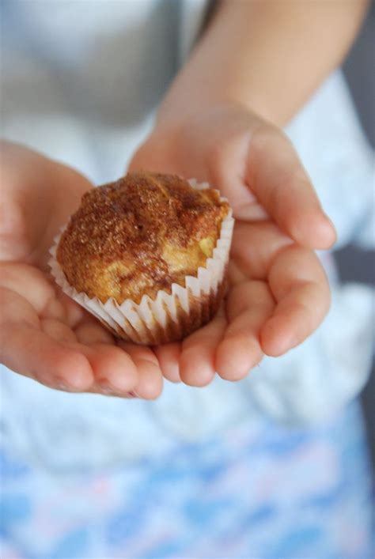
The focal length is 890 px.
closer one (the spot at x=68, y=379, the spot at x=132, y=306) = The spot at x=68, y=379.
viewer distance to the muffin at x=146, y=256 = 27.0 cm.
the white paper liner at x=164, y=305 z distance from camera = 27.7 cm.
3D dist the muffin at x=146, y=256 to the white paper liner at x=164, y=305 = 1.7 cm.
